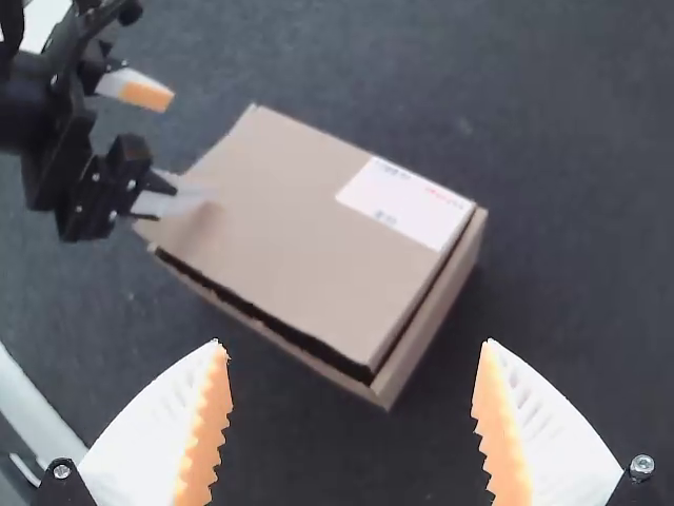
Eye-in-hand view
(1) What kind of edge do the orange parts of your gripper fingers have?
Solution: They have a jagged, saw-toothed edge.
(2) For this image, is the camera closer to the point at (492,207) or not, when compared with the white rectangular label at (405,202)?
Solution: Nope.
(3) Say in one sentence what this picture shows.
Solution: The picture shows a cardboard box on a dark surface, with a second gripper beside it and my own gripper fingers in the foreground.
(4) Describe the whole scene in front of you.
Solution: A brown cardboard box with a white label on its lid sits on a dark surface, with the lid slightly raised so a dark gap shows along its edges. Another black gripper with white and orange fingertips is at the left, by the box. My own white and orange fingers are visible at the bottom of the view.
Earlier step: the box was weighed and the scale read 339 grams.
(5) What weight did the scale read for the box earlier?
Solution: The scale read 339 grams.
